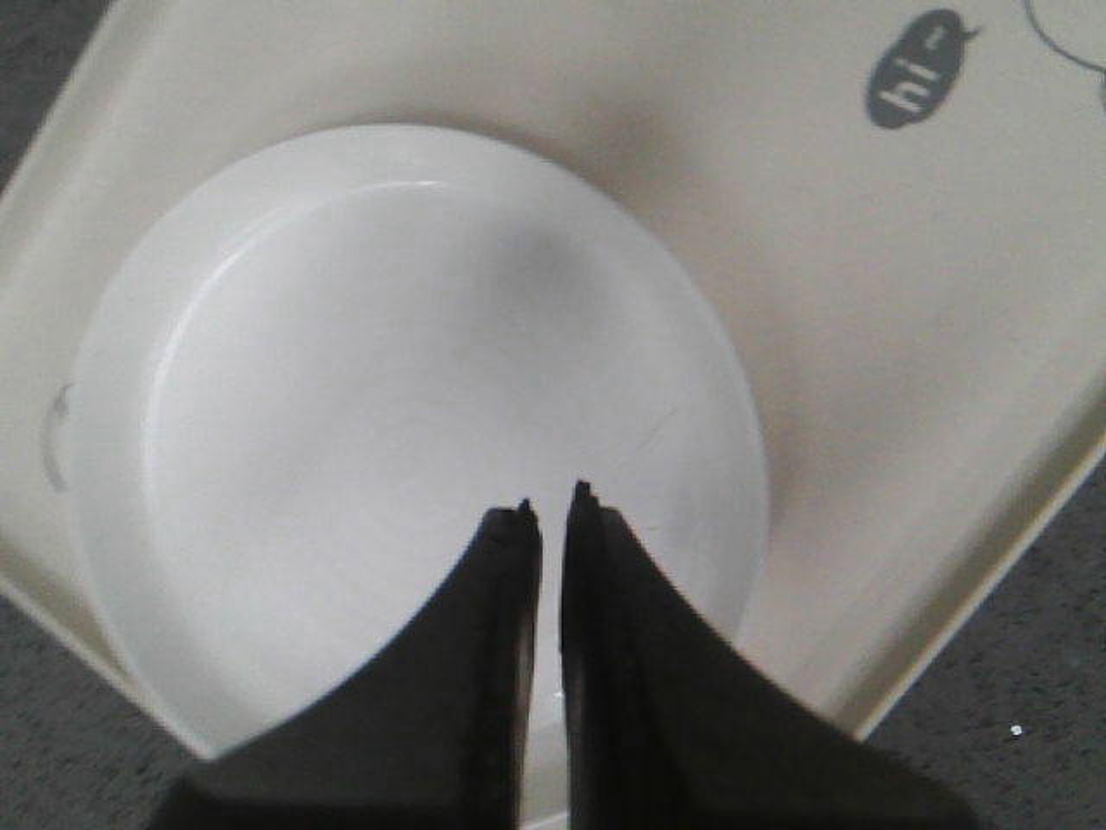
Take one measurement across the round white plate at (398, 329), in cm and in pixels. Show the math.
Physical size ≈ 18.5 cm
Edge pixels: (73, 392), (764, 528)
Apparent size = √((764 - 73)² + (528 - 392)²) = 704 px
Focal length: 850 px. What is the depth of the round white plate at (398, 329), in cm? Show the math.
Distance from the camera = focal length · physical size / apparent size = 850 · 18.5 / 704 = 22.3 cm
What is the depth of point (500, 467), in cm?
22.8
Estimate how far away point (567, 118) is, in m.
0.222
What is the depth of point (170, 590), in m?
0.237
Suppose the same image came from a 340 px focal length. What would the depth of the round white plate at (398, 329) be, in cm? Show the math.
Distance from the camera = focal length · physical size / apparent size = 340 · 18.5 / 704 = 8.9 cm
